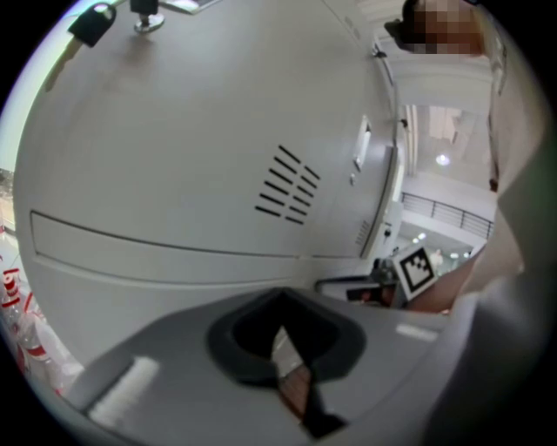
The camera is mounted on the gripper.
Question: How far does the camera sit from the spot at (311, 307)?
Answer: It's roughly 7.0cm from the lens.

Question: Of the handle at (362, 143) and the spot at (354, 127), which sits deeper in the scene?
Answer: It's the handle at (362, 143).

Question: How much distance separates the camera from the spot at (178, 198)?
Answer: About 7.0cm.

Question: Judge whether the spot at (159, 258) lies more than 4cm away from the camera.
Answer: yes

